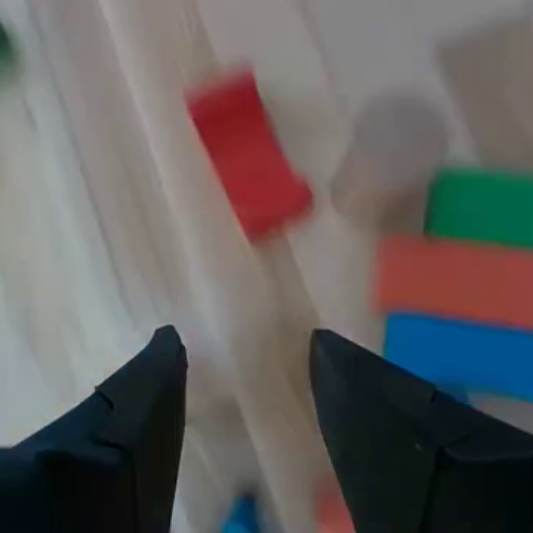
> Which direction, right or left from the camera's perspective, does the red arch travel if someone pushes it directly away from the wooden cylinder at <387, 148>?
left
> Suppose two grippers wait at opposite side edges of the image. Which one, left or right, has the shorter reach to the wooden cylinder at <387, 148>?
right
